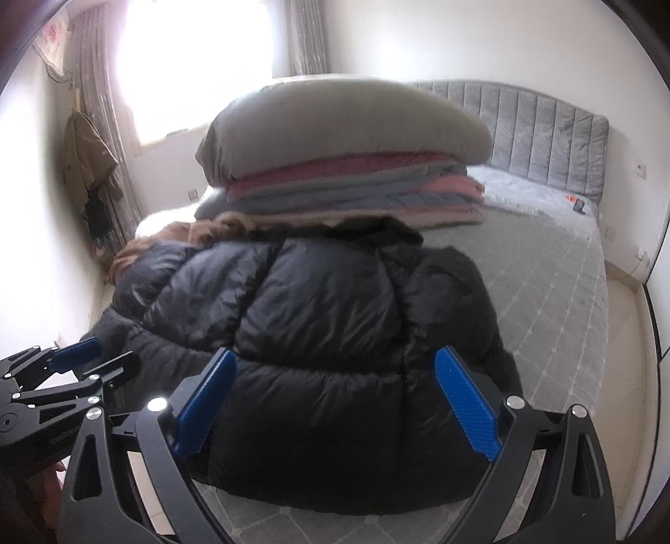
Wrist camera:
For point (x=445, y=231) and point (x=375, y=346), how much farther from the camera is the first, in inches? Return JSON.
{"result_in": 21.4}
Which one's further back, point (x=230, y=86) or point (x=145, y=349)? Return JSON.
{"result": "point (x=230, y=86)"}
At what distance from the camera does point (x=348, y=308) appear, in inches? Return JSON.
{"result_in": 8.9}
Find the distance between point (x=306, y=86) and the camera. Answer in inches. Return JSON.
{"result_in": 20.6}
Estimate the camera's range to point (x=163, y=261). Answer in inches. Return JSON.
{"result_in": 13.6}
